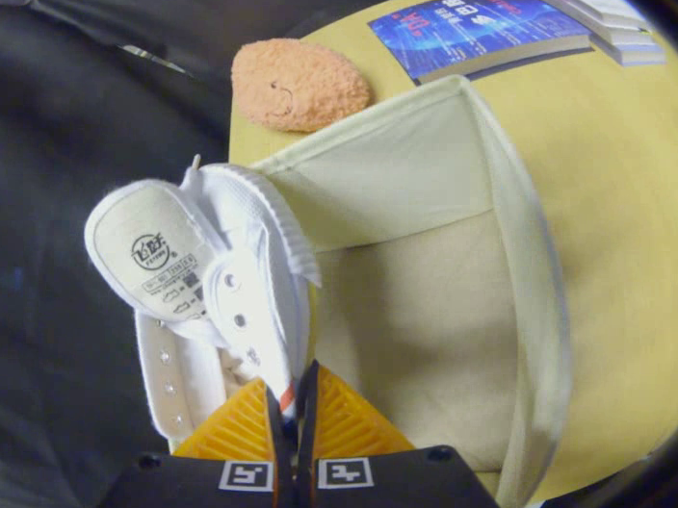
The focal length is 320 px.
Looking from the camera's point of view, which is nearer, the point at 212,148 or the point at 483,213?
the point at 483,213

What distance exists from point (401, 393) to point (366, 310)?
99 millimetres

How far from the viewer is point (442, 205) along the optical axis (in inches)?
8.59

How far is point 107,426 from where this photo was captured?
0.320 meters

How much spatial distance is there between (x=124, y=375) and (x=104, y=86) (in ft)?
1.875

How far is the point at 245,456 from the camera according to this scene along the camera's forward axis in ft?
0.238

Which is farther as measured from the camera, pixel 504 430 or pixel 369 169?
pixel 504 430

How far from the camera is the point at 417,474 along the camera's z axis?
5.9 centimetres

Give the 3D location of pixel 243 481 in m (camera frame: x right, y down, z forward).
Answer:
(-0.020, 0.064, 0.055)

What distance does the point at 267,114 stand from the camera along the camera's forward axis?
1.042 ft

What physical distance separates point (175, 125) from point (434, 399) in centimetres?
63.0

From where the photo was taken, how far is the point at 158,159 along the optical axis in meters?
0.470

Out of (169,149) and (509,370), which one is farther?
(169,149)

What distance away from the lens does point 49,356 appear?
0.281m

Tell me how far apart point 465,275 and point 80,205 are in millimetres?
507

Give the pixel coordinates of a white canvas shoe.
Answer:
(218, 282)

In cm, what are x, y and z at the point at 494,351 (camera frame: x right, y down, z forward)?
(13.1, 9.0, 22.7)

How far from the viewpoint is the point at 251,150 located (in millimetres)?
424
